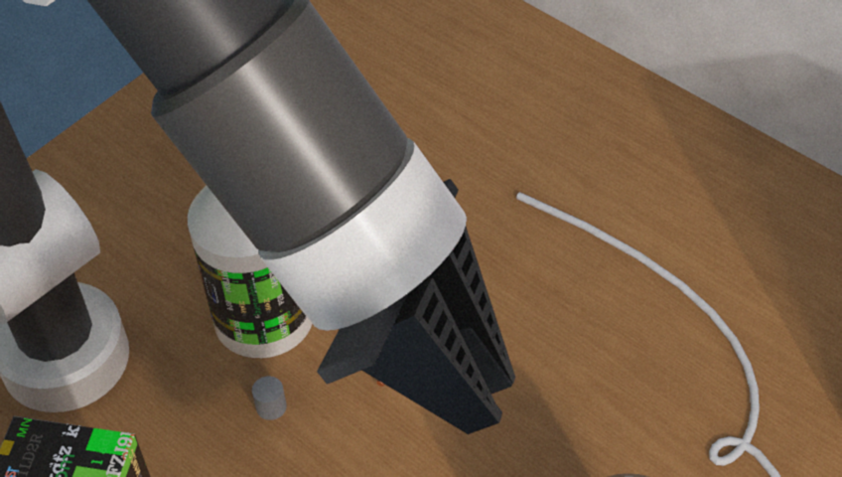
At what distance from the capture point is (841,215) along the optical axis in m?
0.979

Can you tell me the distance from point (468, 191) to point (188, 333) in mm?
216

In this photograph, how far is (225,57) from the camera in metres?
0.424

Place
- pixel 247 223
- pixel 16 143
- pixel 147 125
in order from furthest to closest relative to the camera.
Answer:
pixel 147 125 → pixel 16 143 → pixel 247 223

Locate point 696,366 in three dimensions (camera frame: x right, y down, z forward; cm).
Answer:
(17.2, 8.0, 90.8)

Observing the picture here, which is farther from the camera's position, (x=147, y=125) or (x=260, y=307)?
(x=147, y=125)

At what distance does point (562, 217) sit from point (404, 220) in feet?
1.800

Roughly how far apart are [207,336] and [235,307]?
62mm

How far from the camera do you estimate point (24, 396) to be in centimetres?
89.3

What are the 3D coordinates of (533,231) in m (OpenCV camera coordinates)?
(0.076, -0.005, 0.981)

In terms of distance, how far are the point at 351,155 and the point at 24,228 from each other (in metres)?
0.418

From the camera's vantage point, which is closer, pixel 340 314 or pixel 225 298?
pixel 340 314

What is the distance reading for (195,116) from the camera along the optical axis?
0.426 meters

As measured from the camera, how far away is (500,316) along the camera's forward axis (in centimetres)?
93.8

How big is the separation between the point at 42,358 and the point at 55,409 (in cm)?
3.6

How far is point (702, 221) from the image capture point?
98.0 cm

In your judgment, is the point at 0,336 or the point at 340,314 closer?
the point at 340,314

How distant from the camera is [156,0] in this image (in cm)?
41.7

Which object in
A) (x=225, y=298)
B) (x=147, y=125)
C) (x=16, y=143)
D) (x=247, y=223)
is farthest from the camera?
(x=147, y=125)

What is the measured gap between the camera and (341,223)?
44.0cm

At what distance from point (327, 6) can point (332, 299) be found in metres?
0.710

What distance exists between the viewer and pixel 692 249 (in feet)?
3.167

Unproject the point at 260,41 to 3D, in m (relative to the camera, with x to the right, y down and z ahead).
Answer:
(-0.047, -0.057, 0.422)
